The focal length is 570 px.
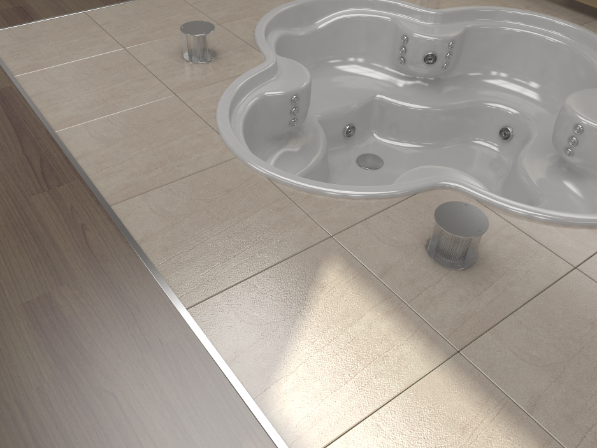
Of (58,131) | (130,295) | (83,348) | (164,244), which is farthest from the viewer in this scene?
(58,131)

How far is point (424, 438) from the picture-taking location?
4.06 feet

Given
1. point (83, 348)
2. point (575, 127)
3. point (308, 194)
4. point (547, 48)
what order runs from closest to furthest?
point (83, 348), point (308, 194), point (575, 127), point (547, 48)

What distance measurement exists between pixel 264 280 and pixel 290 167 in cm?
112

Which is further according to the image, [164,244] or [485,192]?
[485,192]

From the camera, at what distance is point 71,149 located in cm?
197

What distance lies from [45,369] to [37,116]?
1160 mm

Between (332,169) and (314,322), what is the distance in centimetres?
164

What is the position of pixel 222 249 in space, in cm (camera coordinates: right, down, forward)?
(-22, 7, 164)

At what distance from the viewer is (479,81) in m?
3.20

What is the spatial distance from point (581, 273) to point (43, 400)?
4.75 ft

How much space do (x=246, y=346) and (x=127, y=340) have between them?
30 cm

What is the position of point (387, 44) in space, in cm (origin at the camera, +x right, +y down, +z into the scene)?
(50, -100, 314)

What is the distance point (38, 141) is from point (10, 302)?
2.46 feet

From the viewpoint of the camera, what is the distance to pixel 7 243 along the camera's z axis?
5.33ft

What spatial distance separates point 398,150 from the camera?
3.16m

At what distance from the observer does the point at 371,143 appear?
3199mm

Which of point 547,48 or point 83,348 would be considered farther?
point 547,48

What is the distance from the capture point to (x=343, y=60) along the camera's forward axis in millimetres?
3249

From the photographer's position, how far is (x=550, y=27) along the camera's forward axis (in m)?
2.96

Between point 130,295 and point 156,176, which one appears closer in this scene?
point 130,295

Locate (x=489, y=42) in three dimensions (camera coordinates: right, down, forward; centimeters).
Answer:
(104, -99, 308)

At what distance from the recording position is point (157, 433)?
122 centimetres
